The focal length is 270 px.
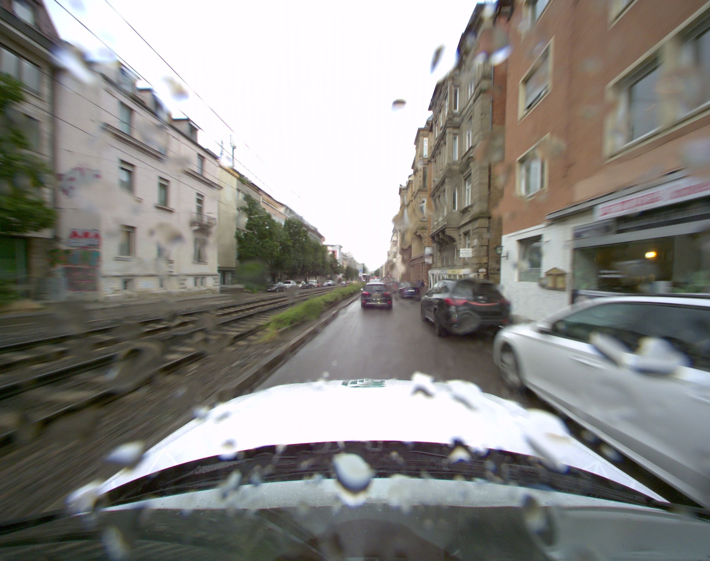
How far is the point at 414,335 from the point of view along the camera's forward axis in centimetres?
708

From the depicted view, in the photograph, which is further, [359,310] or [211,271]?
[211,271]

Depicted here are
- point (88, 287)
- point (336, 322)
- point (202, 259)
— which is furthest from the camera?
point (202, 259)

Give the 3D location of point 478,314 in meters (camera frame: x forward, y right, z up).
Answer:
(6.19, 2.76, -0.81)

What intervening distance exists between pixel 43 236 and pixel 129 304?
7608mm

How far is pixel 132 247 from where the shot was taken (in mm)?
18971

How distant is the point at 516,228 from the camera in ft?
36.3

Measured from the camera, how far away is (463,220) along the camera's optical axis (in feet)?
56.4

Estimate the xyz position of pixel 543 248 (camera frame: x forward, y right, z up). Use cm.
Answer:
(918, 632, 105)

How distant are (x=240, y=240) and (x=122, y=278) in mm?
17462

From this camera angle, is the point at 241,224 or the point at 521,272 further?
the point at 241,224

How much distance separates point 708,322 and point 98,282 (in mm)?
23944

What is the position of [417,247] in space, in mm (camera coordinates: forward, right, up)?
(38118, 8209, 4479)

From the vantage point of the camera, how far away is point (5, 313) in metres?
11.1

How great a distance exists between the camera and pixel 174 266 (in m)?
22.6

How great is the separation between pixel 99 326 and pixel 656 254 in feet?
58.0

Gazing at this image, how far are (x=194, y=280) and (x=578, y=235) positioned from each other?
28.1 m

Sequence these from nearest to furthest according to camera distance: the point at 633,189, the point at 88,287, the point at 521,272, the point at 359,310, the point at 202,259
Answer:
the point at 633,189, the point at 521,272, the point at 359,310, the point at 88,287, the point at 202,259

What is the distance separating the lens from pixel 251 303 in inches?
695

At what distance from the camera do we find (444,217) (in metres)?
19.6

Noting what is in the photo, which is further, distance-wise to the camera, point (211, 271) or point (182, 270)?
point (211, 271)

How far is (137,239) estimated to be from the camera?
19.1 metres

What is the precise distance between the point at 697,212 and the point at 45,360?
12.1 m
